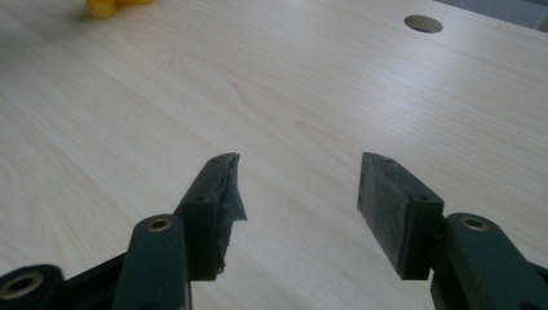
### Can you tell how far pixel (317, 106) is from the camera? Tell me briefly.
From where the picture was taken, pixel (317, 106) is about 0.256 metres away.

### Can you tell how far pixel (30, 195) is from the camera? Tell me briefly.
From where the picture was taken, pixel (30, 195) is about 0.203 metres away.

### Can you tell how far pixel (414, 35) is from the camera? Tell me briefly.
From where the picture was taken, pixel (414, 35) is about 0.325 metres away.

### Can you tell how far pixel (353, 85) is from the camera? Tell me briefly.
From where the picture was taken, pixel (353, 85) is about 0.273 metres away.

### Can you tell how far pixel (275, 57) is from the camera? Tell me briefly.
From where the picture was taken, pixel (275, 57) is about 0.302 metres away.

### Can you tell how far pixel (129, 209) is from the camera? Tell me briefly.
From where the picture was taken, pixel (129, 209) is about 0.196 metres away.

